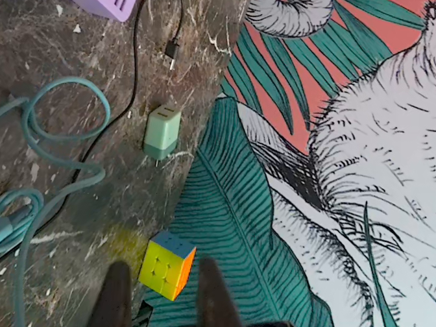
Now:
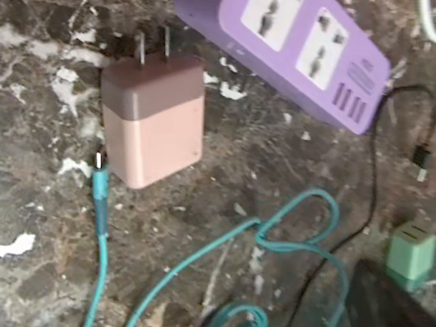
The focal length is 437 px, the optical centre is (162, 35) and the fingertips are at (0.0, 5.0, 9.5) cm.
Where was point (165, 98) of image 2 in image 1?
out of view
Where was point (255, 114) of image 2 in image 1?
[27, 4]
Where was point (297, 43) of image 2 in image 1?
out of view
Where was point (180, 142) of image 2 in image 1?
out of view
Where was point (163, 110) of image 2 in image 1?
out of view
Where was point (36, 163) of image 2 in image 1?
out of view
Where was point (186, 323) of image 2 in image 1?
out of view
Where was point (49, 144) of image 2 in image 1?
out of view
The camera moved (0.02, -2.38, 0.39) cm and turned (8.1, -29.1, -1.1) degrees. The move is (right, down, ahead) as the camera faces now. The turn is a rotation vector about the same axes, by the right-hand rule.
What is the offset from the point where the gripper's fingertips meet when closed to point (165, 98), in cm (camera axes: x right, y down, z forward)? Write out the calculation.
Match in image 1: out of view, so can't triangulate
Depth ≈ 17.9 cm
Right of the camera ≈ 0.1 cm
Down from the camera ≈ 2.4 cm
From the fingertips = (right, down, depth) - fingertips = (0.1, 2.4, 17.9) - (0.0, 5.0, 9.5) = (0.1, -2.6, 8.4) cm
Between the fingers? no
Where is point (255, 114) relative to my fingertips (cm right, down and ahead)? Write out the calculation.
Match in image 1: (27, 4)
Lens distortion: small, but non-square pixels can throw off triangulation
Depth ≈ 25.9 cm
Right of the camera ≈ 5.6 cm
Down from the camera ≈ 4.4 cm
From the fingertips = (right, down, depth) - fingertips = (5.6, 4.4, 25.9) - (0.0, 5.0, 9.5) = (5.6, -0.6, 16.4) cm
Between the fingers? no
